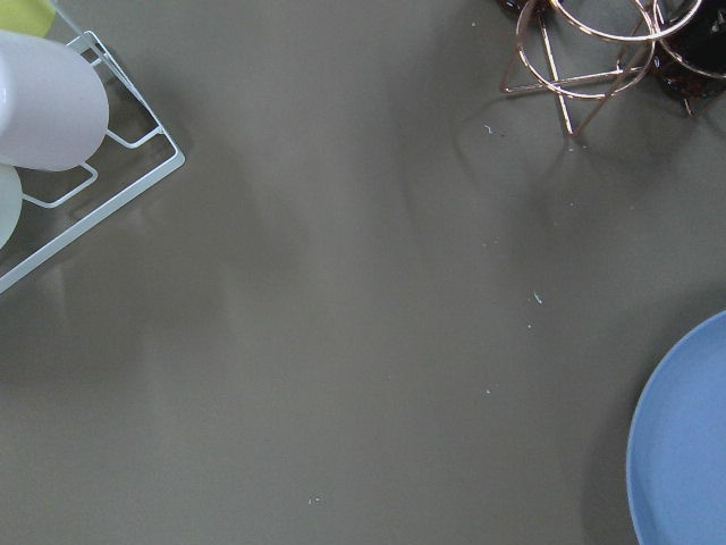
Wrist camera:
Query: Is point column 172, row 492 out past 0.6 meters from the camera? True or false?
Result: false
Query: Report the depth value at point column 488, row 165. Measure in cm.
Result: It's 38 centimeters away.
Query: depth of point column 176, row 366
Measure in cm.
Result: Depth: 37 centimeters.
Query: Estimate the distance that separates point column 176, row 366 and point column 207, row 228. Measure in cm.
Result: Around 10 centimeters.
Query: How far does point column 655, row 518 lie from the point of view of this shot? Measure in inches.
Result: It's about 13 inches away.
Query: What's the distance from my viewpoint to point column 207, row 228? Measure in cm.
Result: The depth is 38 centimeters.
